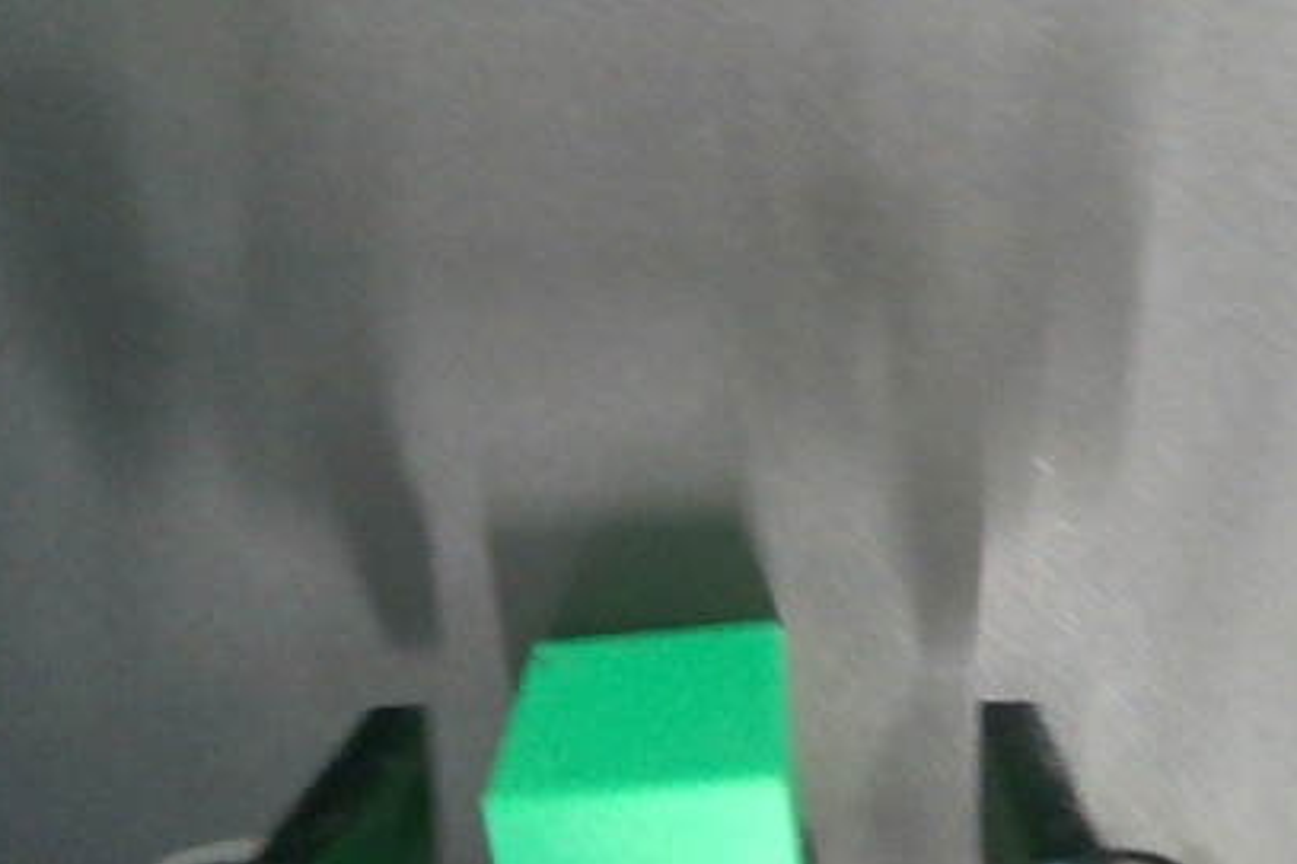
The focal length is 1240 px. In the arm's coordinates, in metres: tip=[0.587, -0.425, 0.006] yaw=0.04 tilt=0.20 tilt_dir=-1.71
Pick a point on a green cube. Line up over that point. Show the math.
Green cube: at (654, 827)
Spot straight below the gripper: (706, 809)
Gap right in the picture ≈ -0.002 m
Gap up in the picture ≈ 0.021 m
Picture right, in the arm's axes = (cos(yaw), sin(yaw)) = (cos(0.04), sin(0.04)) = (0.999, 0.040)
Picture up, in the arm's axes = (-sin(yaw), cos(yaw)) = (-0.040, 0.999)
Move = gap right · picture right + gap up · picture up = -0.002 · (0.999, 0.040) + 0.021 · (-0.040, 0.999) = (-0.003, 0.021) m
New position = tip + move = (0.587, -0.425) + (-0.003, 0.021) = (0.584, -0.404) m
Distance to move = √((-0.003)² + 0.021²) = 0.021 m
Lined up before moving (within 0.02 m)? 0.021 ≥ 0.02, so no
